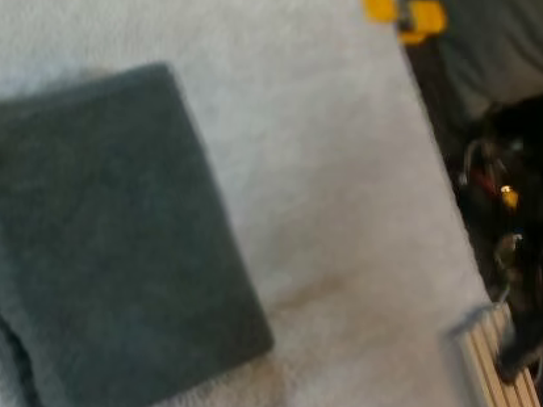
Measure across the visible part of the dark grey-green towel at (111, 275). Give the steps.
True span ≈ 14.5 cm
Edges: (33, 97), (165, 398)
Span in pixels = √((165 - 33)² + (398 - 97)²) = 329 px
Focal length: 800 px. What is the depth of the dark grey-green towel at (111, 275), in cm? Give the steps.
Distance = focal length × true span / span in pixels = 800 × 14.5 / 329 = 35.3 cm
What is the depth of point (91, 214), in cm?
35.6
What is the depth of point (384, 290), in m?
0.543
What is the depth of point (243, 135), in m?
0.470
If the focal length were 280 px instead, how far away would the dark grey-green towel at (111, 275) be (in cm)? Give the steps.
Distance = focal length × true span / span in pixels = 280 × 14.5 / 329 = 12.3 cm
